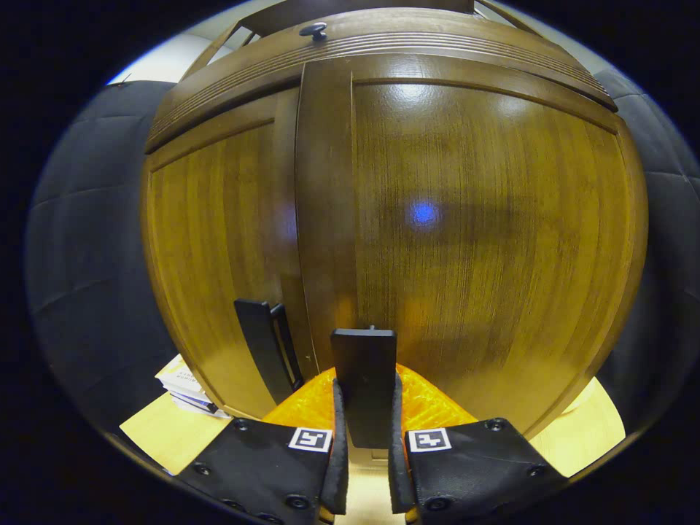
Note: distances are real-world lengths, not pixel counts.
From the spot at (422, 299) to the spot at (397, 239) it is 5.1 cm.
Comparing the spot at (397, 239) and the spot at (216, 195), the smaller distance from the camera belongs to the spot at (397, 239).
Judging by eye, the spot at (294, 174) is 15.0 cm from the camera.
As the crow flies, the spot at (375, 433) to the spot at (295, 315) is 12.0 cm.
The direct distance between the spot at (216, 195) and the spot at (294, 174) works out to 8.5 cm.
